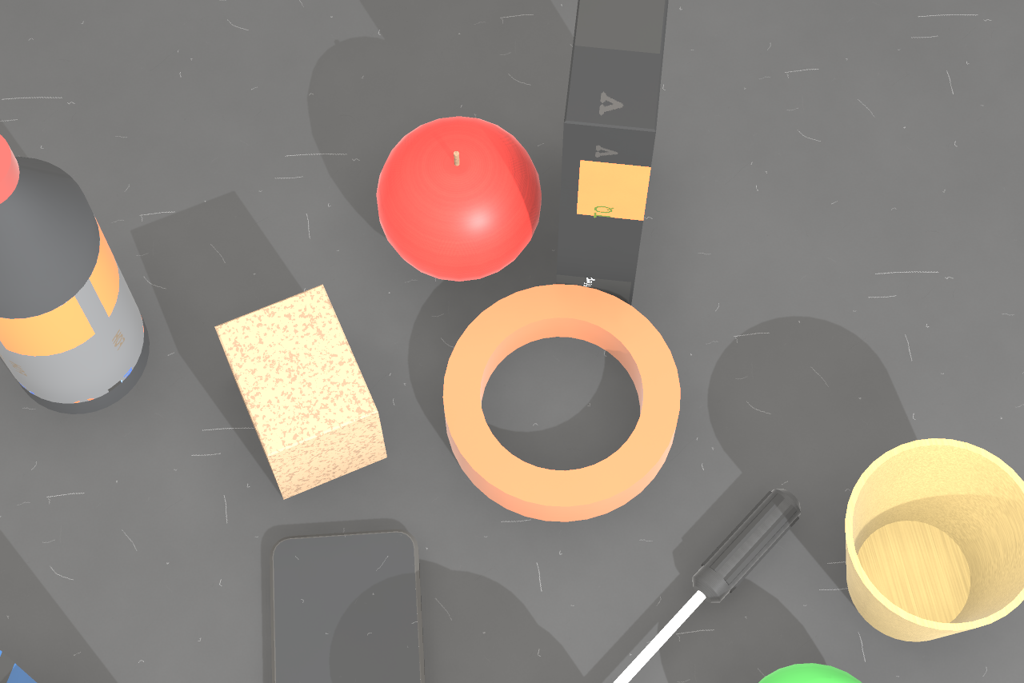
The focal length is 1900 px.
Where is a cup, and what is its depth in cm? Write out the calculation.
Location: (935, 540)
Opposite edges: (934, 438), (934, 638)
Apparent size = 638 − 438 = 200 px
True size ≈ 8.5 cm
Distance from the camera = focal length × true size ÷ apparent size = 1900 × 8.5 ÷ 200 = 80.8 cm
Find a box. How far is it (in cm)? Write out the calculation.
Location: (609, 141)
Opposite edges: (562, 144), (652, 153)
Apparent size = √((652 − 562)² + (153 − 144)²) = 90 px
True size ≈ 3.7 cm
Distance from the camera = focal length × true size ÷ apparent size = 1900 × 3.7 ÷ 90 = 78.1 cm
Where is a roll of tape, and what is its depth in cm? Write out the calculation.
Location: (588, 325)
Opposite edges: (443, 403), (679, 403)
Apparent size = 679 − 443 = 236 px
True size ≈ 11.0 cm
Distance from the camera = focal length × true size ÷ apparent size = 1900 × 11.0 ÷ 236 = 88.6 cm
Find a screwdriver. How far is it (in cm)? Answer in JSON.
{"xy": [730, 564], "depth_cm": 85.8}
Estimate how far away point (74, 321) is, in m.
0.81
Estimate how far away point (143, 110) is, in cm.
96.6
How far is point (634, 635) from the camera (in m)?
0.86
